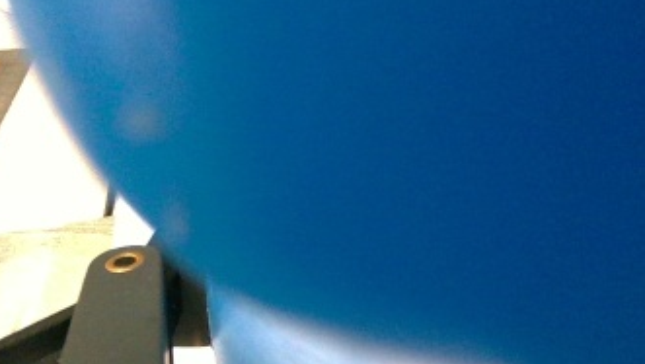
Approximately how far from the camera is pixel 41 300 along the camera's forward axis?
287 mm

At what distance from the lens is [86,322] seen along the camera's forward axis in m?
0.067

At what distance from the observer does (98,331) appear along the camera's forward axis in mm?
65

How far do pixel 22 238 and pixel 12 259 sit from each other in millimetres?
29

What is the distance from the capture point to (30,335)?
0.072 metres

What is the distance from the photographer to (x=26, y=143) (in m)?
1.134

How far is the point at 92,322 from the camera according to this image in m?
0.067

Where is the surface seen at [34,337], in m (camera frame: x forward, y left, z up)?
(0.072, 0.051, -0.027)

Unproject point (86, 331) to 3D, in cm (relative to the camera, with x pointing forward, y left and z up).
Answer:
(6.5, 3.7, -2.4)

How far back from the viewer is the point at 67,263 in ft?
1.004

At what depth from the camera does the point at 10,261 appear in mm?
302

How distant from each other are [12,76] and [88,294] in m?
1.633

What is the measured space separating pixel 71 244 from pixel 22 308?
5.5cm

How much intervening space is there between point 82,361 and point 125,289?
0.017 meters

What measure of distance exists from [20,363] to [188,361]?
0.134m

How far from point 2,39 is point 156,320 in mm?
1885

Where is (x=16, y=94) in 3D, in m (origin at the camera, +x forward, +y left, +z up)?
(1.266, 0.970, 0.277)

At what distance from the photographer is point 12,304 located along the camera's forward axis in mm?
282
